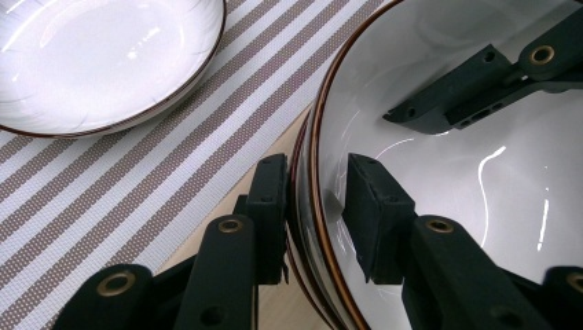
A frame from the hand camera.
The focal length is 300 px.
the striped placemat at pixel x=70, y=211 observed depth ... 18.4 cm.
